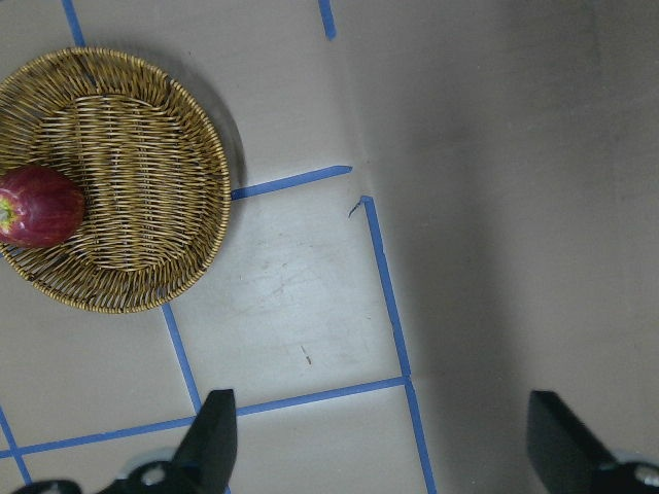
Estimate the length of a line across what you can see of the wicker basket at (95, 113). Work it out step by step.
True span ~ 24.4 cm
Opposite edges: (115, 51), (115, 312)
Span in pixels = 312 - 51 = 261 px
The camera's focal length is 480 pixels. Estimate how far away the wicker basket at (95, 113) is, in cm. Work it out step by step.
Distance = focal length * true span / span in pixels = 480 * 24.4 / 261 = 44.9 cm
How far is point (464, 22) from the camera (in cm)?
43.2
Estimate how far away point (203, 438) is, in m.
0.12
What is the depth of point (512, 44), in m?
0.44
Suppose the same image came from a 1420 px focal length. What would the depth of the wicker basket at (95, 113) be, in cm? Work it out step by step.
Distance = focal length * true span / span in pixels = 1420 * 24.4 / 261 = 132.8 cm
